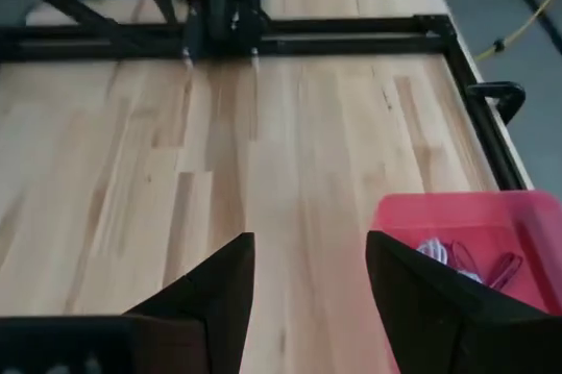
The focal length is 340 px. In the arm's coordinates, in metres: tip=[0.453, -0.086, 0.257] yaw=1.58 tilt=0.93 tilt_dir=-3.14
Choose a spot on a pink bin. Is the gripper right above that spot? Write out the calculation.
Pink bin: pixel (499, 222)
Going straight down, the gripper lands at: (291, 351)
Error right in the picture ~ 0.249 m
Error up in the picture ~ 0.136 m
Picture right, in the arm's axes = (cos(yaw), sin(yaw)) = (cos(1.58), sin(1.58)) = (-0.009, 1.000)
Picture up, in the arm's axes = (-sin(yaw), cos(yaw)) = (-1.000, -0.009)
Move = error right * picture right + error up * picture up = 0.249 * (-0.009, 1.000) + 0.136 * (-1.000, -0.009) = (-0.138, 0.248) m
Goal = tip + move = (0.453, -0.086) + (-0.138, 0.248) = (0.315, 0.162) m
Length of the move = sqrt((-0.138)**2 + 0.248**2) = 0.284 m
Lined up (within 0.02 m)? 0.284 >= 0.02, so no
